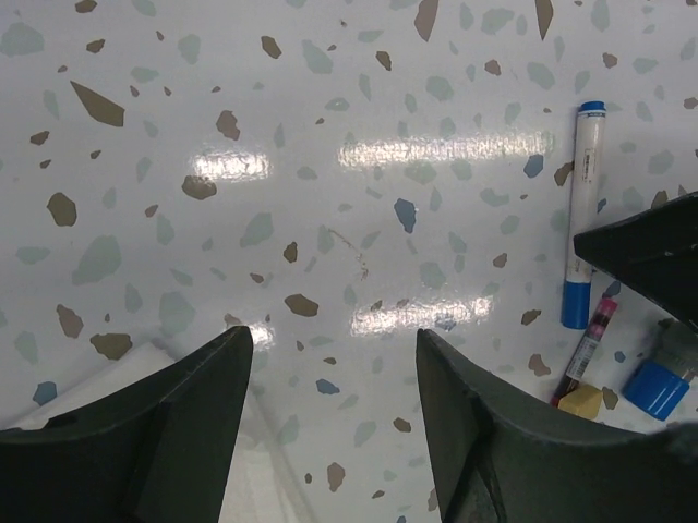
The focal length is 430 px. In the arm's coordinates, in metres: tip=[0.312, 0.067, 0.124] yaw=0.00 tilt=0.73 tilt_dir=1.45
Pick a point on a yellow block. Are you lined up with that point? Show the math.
Yellow block: at (582, 402)
Going straight down, the gripper lands at: (320, 282)
Offset right in the picture ≈ 0.168 m
Offset up in the picture ≈ -0.078 m
Picture right, in the arm's axes = (cos(yaw), sin(yaw)) = (cos(0.00), sin(0.00)) = (1.000, 0.000)
Picture up, in the arm's axes = (-sin(yaw), cos(yaw)) = (0.000, 1.000)
Move = offset right × picture right + offset up × picture up = 0.168 × (1.000, 0.000) + (-0.078) × (0.000, 1.000) = (0.168, -0.078) m
New position = tip + move = (0.312, 0.067) + (0.168, -0.078) = (0.480, -0.011) m
Distance to move = √(0.168² + (-0.078)²) = 0.185 m
Lined up (within 0.02 m)? 0.185 ≥ 0.02, so no
